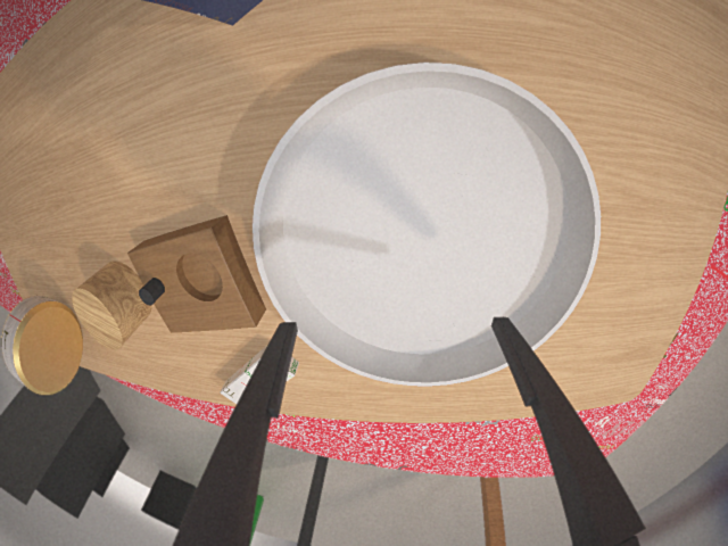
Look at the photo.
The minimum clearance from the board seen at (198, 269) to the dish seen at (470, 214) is 19 mm.
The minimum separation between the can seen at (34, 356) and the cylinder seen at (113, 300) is 69 mm.
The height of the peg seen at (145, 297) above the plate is 12 mm.
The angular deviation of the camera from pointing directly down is 31 deg.
